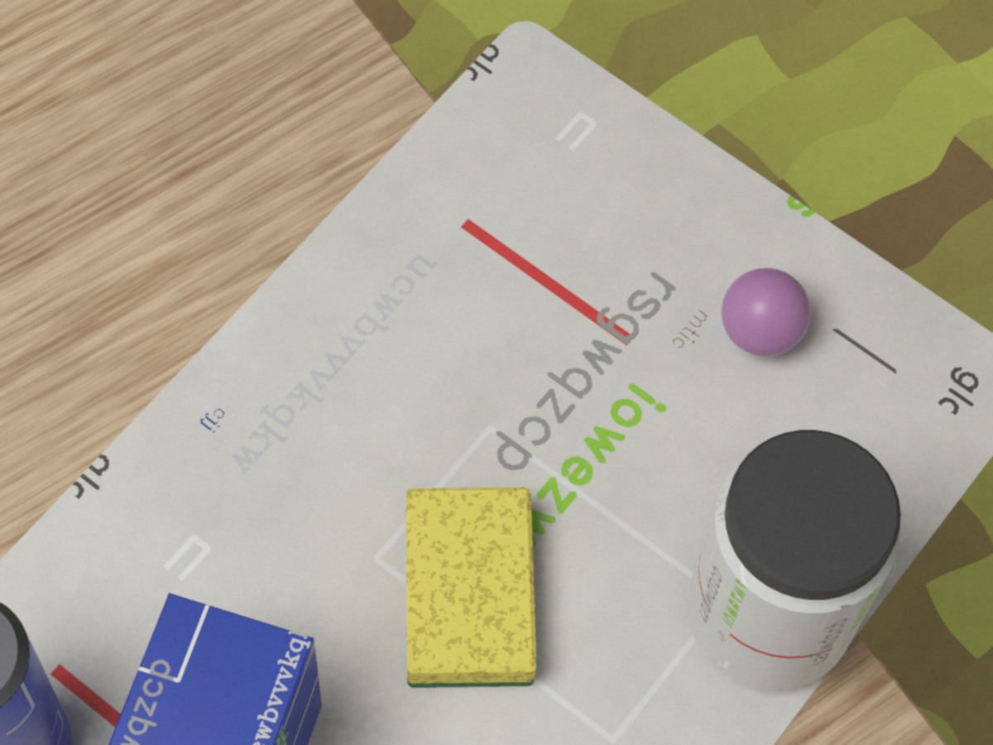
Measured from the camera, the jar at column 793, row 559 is 92 centimeters away.
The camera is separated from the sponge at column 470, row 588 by 103 centimeters.
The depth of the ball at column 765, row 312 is 107 centimeters.
